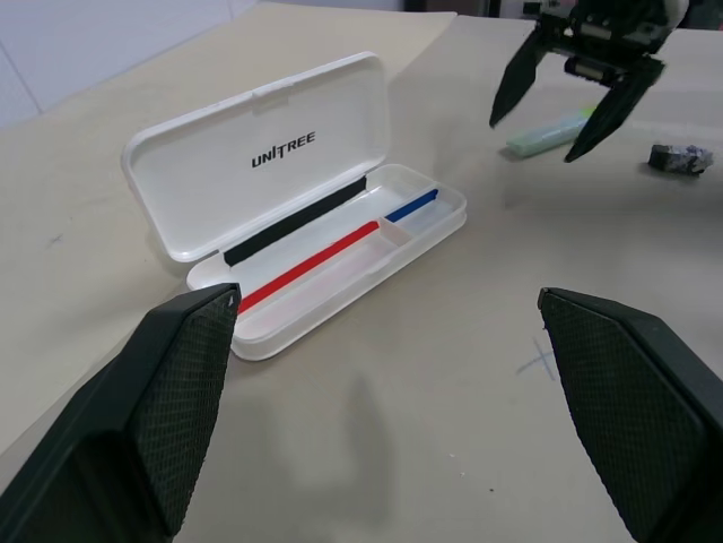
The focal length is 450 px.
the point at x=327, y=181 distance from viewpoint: 32.5 cm
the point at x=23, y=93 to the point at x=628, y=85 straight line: 59.5 cm
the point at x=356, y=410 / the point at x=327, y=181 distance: 17.3 cm
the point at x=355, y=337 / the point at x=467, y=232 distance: 11.1 cm
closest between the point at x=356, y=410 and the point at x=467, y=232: the point at x=356, y=410
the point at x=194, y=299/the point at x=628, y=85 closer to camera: the point at x=194, y=299
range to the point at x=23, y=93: 49.5 cm
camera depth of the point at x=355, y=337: 24.8 cm
